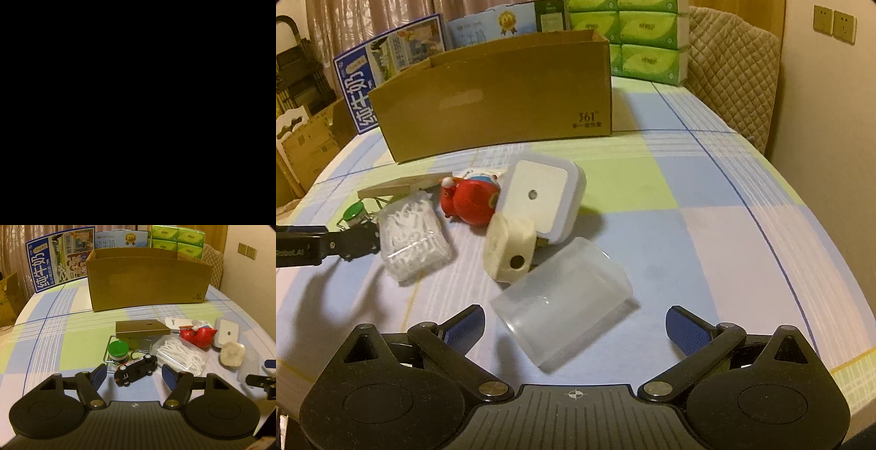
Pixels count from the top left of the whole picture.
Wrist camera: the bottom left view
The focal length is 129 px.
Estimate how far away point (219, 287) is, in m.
0.878
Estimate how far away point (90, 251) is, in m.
0.418
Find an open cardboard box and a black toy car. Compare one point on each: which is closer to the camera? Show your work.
Open cardboard box: at (148, 280), depth ≈ 27.6 cm
Black toy car: at (136, 372), depth ≈ 17.0 cm
Compare the depths: 17.0 < 27.6
Closer: black toy car
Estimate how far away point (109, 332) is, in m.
0.252
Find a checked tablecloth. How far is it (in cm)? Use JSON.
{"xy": [57, 336], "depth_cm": 23.8}
